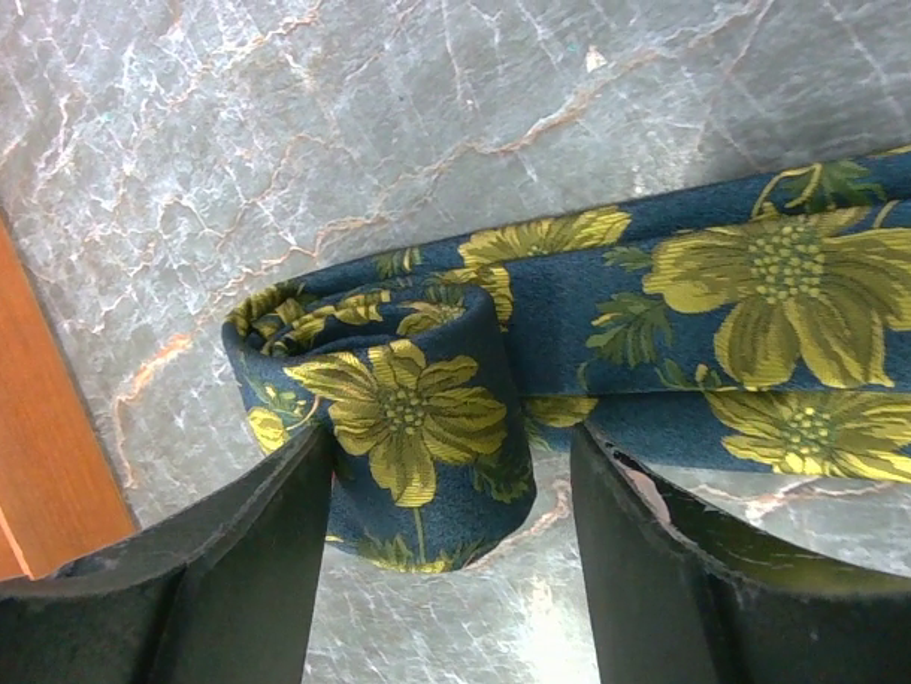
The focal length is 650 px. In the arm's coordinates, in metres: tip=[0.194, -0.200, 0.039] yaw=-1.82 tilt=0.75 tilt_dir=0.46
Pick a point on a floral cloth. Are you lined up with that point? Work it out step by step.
Floral cloth: pixel (805, 320)
Where the gripper would land, going straight down: (449, 440)
Error right in the picture ~ 0.068 m
Error up in the picture ~ 0.035 m
Picture right, in the arm's axes = (cos(yaw), sin(yaw)) = (cos(-1.82), sin(-1.82)) = (-0.247, -0.969)
Picture up, in the arm's axes = (-sin(yaw), cos(yaw)) = (0.969, -0.247)
Move = error right * picture right + error up * picture up = 0.068 * (-0.247, -0.969) + 0.035 * (0.969, -0.247) = (0.017, -0.075) m
New position = tip + move = (0.194, -0.200) + (0.017, -0.075) = (0.211, -0.275) m
Length of the move = sqrt(0.017**2 + (-0.075)**2) = 0.077 m
Lined up (within 0.02 m)? 0.077 >= 0.02, so no
